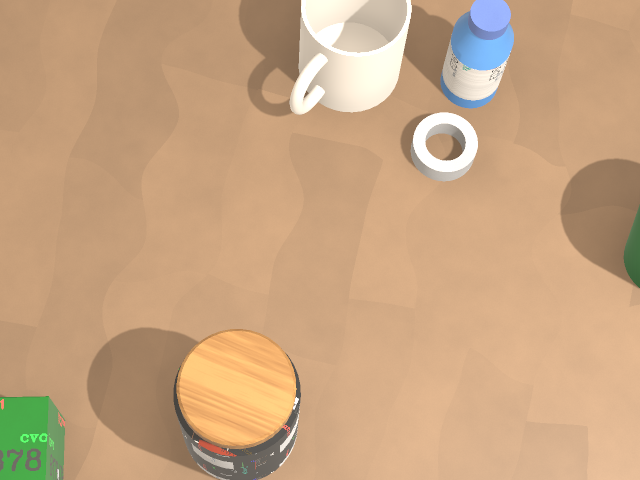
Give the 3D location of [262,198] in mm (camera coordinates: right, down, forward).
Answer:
(-45, -33, 1042)

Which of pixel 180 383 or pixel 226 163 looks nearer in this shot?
pixel 180 383

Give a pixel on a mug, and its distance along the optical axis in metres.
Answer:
(344, 70), 1.003 metres

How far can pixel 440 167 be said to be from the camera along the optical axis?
3.399ft

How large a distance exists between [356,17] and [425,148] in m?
0.130

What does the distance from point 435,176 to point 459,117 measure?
0.167 ft

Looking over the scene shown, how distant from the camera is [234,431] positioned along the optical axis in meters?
0.849

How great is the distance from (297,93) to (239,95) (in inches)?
3.53

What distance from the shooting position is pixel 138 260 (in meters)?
1.022

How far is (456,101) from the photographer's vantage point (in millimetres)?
1070

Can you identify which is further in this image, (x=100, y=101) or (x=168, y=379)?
(x=100, y=101)

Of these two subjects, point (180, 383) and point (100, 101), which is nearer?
point (180, 383)

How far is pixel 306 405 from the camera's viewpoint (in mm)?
988

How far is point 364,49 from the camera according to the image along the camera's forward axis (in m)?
1.085

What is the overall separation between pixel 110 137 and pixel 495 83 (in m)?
0.308

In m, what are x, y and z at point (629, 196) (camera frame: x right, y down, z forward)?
(0.246, -0.035, 1.054)

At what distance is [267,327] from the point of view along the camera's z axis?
100.7cm

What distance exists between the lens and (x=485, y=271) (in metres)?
1.028
